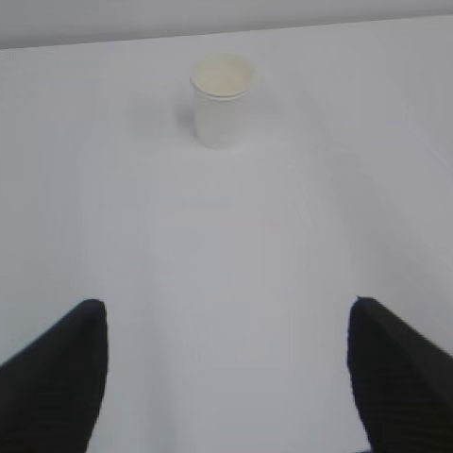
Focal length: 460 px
Break down the path from the hand to the paper cup into its three gripper-frame parts. 0.2 cm left, 2.8 cm up and 42.6 cm forward to get there.
